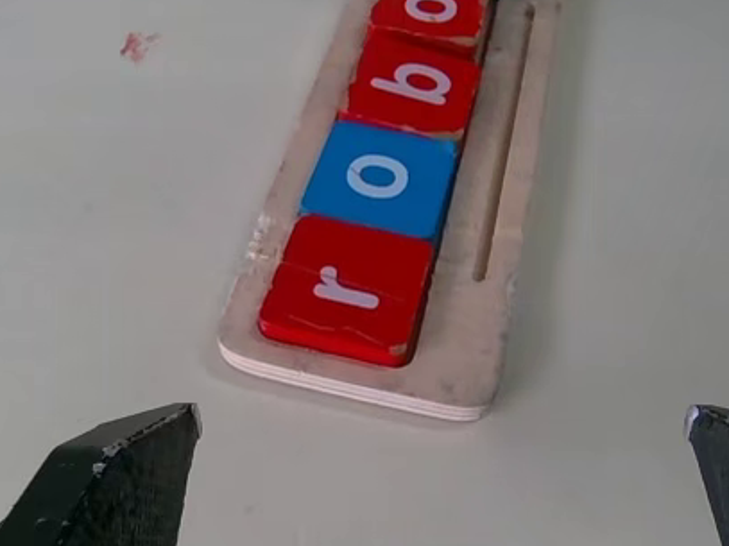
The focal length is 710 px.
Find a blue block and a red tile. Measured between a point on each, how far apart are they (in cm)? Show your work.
Blue block: pixel (380, 178), depth ≈ 15.9 cm
Red tile: pixel (416, 88), depth ≈ 17.4 cm
Offset in the image plane ≈ 2.8 cm
Depth offset = 17.4 − 15.9 = 1.5 cm
Straight-line distance = √(offset in the image plane² + depth offset²) = √(2.8² + 1.5²) = 3.2 cm
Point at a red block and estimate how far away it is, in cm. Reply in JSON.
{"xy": [439, 8], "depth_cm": 18.9}
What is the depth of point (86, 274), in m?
0.148
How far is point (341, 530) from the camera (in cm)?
12.9
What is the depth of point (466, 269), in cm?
15.3
